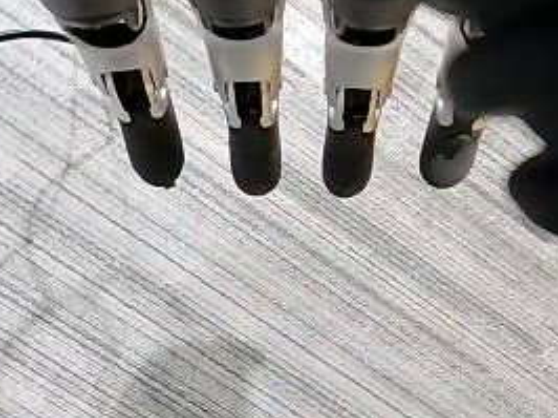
Could you estimate how far the spot at pixel (53, 131) is from the camera? No need to be exact. Tell me briefly.
Answer: 0.61 metres from the camera.
Tell me how far into the scene the spot at pixel (458, 152) sits, measured from the camera. No need to be exact. Answer in a sentence.
Answer: That's 0.16 metres.
Give the depth of the spot at pixel (212, 158) relative to the camera. No need to be exact. Answer in a sentence.
Answer: I'd estimate 0.65 metres.
Estimate the camera's range to the spot at pixel (248, 225). No need to be exact. Answer in a sentence.
Answer: I'd estimate 0.64 metres.
What's the straight distance from the spot at pixel (458, 152) over to the spot at pixel (55, 1)? No need to be exact. Answer in a sentence.
Answer: It comes to 0.10 metres.
Please report the distance between the lens and the spot at pixel (55, 1). No need to be exact. Answer in a sentence.
Answer: The depth is 0.11 metres.
So how far away from us is the spot at pixel (185, 393) in this picture? No need to be exact. Answer in a sentence.
Answer: The camera is 0.56 metres from the spot at pixel (185, 393).
